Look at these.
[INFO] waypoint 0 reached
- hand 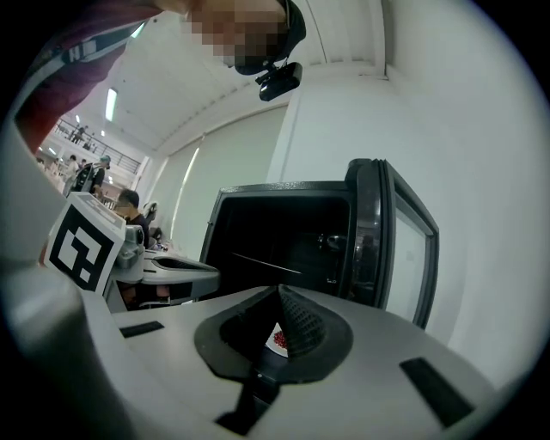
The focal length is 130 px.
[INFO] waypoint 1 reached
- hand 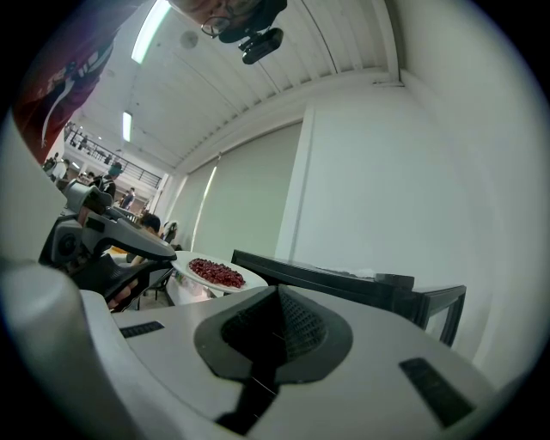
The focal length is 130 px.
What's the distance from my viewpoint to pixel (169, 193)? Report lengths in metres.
approx. 3.46 m
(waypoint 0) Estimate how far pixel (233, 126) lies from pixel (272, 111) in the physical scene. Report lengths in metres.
approx. 0.67 m
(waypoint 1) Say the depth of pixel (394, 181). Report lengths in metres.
approx. 0.56 m
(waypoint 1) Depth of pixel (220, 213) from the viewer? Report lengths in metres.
approx. 1.67 m
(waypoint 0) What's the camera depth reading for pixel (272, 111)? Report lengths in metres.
approx. 1.47 m
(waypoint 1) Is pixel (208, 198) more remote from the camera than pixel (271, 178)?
yes
